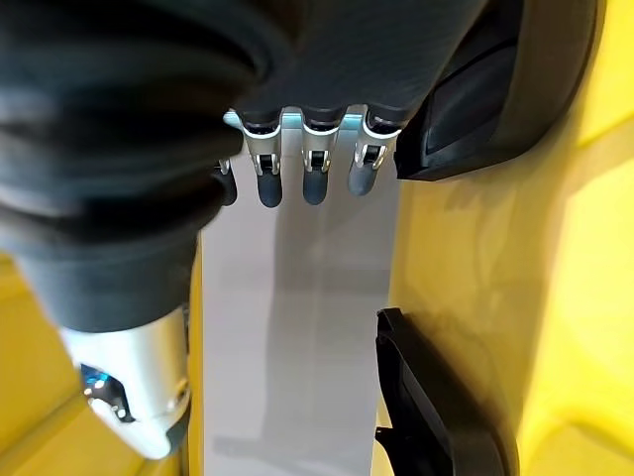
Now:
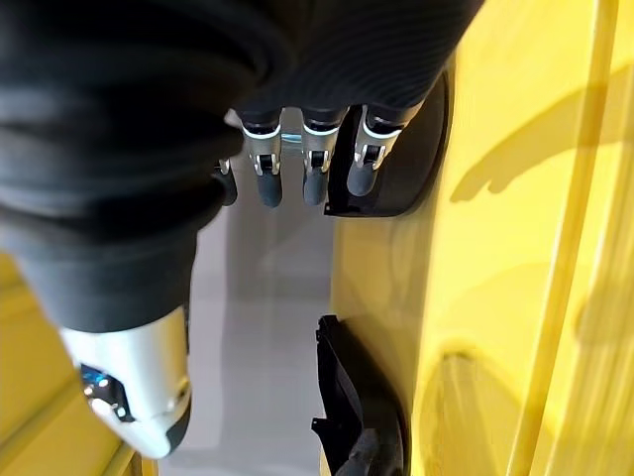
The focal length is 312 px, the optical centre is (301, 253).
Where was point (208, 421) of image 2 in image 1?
[251, 413]
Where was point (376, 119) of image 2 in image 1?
on the gripper
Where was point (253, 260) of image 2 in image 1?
[302, 248]
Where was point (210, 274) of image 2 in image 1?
[258, 261]
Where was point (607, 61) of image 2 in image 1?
out of view
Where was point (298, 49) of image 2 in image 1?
on the gripper
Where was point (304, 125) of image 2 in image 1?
on the gripper
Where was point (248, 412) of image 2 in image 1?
[292, 407]
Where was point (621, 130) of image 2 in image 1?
out of view
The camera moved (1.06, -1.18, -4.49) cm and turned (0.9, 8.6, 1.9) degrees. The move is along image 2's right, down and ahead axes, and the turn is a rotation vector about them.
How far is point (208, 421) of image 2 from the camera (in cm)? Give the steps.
Same point in image 1: (251, 413)
Lens distortion: small
Corrected for the turn = (251, 413) rotated by (-0.9, -8.6, -1.9) degrees = (207, 427)
Disparity in y = 427 - 421 = 6 px, too small to triangulate
Depth by eye ≈ 63.8 cm
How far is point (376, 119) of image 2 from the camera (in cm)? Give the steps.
Same point in image 1: it moves with the camera, so can't triangulate
Depth by eye ≈ 11.9 cm
